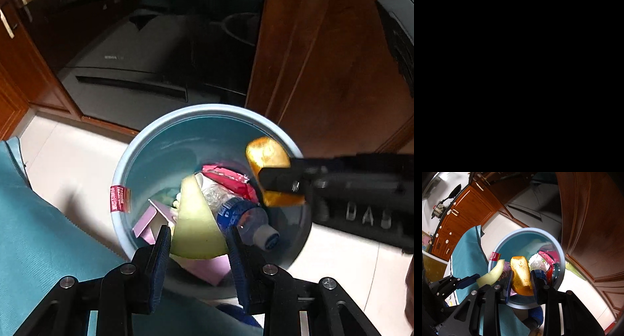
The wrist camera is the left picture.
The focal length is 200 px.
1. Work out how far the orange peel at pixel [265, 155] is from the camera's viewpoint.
Approx. 6 in
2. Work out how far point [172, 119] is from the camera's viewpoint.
Approx. 10 in
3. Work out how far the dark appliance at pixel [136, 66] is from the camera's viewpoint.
Approx. 15 in
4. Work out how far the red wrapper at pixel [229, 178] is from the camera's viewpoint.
Approx. 15 in
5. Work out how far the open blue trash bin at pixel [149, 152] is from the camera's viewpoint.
Approx. 10 in
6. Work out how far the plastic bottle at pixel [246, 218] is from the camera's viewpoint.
Approx. 10 in
